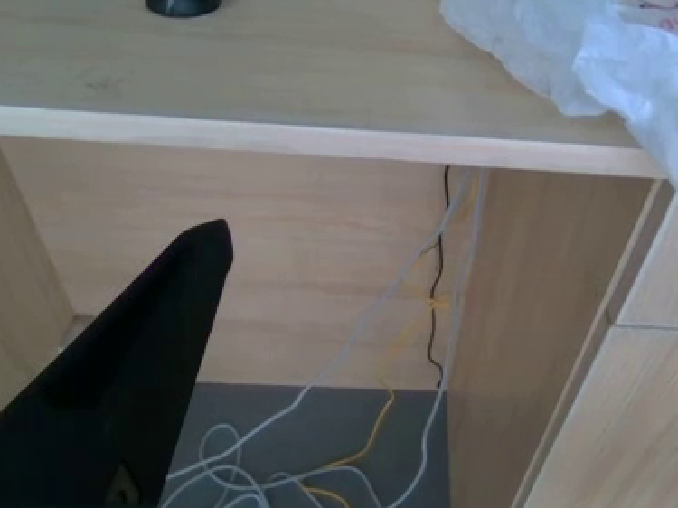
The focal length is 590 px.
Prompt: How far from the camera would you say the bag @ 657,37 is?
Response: Roughly 0.242 m.

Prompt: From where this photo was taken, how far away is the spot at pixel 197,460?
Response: Roughly 1.182 m.

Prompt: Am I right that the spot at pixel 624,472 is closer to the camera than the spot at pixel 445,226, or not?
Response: Yes.

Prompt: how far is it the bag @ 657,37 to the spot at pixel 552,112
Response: Roughly 0.095 m.

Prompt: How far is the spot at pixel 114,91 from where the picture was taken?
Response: Roughly 0.345 m.

